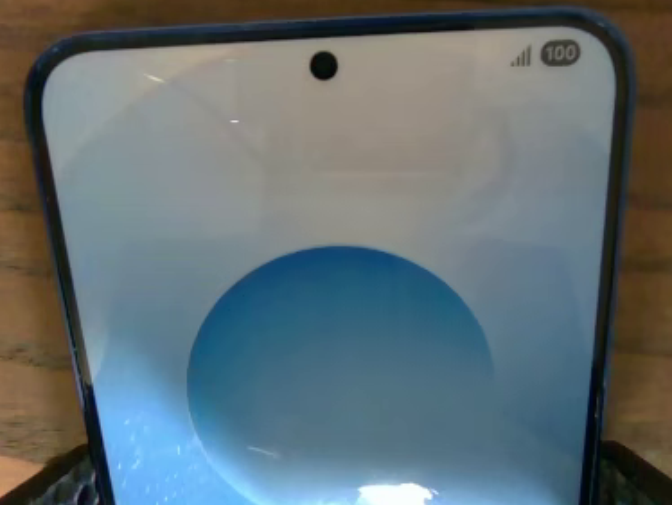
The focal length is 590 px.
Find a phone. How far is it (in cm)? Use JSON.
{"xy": [333, 184], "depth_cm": 7.1}
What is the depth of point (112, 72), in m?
0.069
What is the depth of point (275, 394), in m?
0.080
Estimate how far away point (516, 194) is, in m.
0.071
